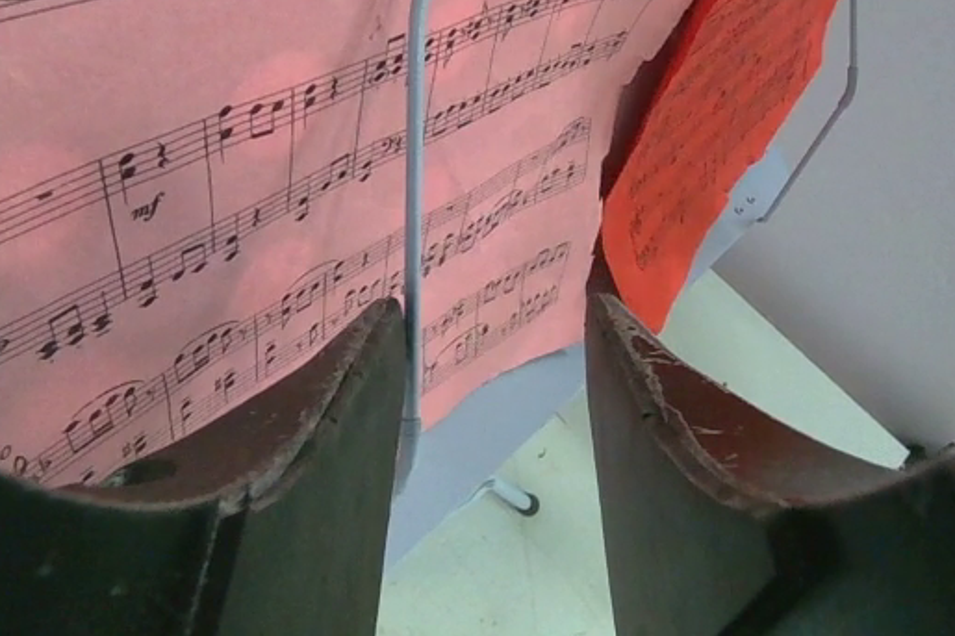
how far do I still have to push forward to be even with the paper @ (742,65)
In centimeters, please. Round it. 16 centimeters.
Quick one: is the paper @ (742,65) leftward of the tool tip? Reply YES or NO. NO.
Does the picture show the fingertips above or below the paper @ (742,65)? Below.
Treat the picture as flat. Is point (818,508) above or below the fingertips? Below.
